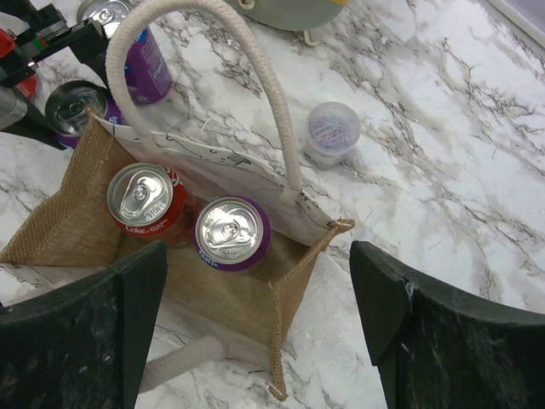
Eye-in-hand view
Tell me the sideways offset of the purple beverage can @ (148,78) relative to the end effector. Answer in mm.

From here, 127 mm left.

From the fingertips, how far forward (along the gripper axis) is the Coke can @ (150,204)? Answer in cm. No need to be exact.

About 9 cm.

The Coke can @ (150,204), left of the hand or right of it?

Looks like left.

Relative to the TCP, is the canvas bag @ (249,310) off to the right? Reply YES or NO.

NO

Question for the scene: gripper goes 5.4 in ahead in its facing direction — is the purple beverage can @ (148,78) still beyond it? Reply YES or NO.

YES

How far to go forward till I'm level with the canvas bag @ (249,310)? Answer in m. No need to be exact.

0.06 m or so.

